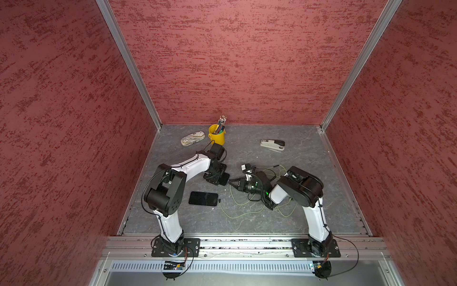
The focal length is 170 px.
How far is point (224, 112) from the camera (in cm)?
118.0
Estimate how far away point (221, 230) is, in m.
0.808
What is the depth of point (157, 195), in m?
0.498
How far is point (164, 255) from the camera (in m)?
0.734
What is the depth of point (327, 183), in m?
0.964
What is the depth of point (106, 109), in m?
0.759
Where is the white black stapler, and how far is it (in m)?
(275, 144), 1.086 m
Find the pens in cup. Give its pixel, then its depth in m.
(220, 130), 1.052 m
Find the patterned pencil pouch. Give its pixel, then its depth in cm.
(190, 139), 111.1 cm
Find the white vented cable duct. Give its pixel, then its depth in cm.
(152, 268), 71.3 cm
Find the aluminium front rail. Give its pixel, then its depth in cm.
(211, 246), 77.1 cm
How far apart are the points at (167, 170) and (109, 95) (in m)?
0.523
